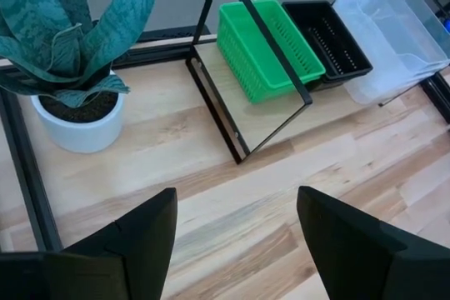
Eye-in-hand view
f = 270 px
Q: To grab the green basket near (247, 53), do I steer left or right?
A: right
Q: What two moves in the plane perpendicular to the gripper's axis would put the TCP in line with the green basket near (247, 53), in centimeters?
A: 3.7 right; 5.7 up
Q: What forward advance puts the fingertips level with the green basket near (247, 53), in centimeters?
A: 29.8
